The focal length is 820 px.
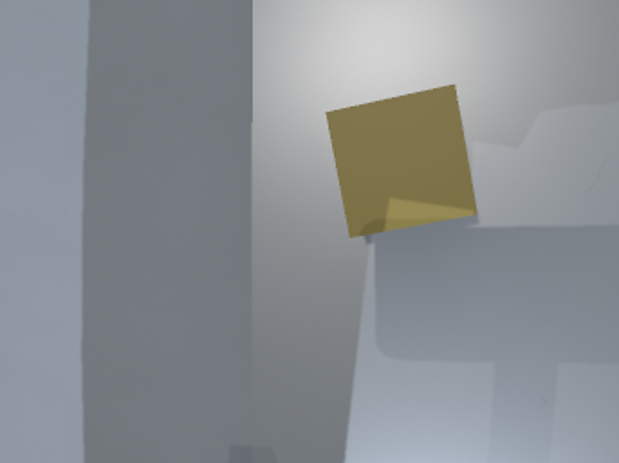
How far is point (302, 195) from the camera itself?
0.728 ft

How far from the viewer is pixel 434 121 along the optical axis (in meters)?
0.186

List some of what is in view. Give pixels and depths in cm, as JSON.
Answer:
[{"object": "block", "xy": [401, 161], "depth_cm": 18.8}]

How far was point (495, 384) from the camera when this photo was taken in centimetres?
21.8

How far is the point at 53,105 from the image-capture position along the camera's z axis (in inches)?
9.10

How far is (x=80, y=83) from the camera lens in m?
0.229
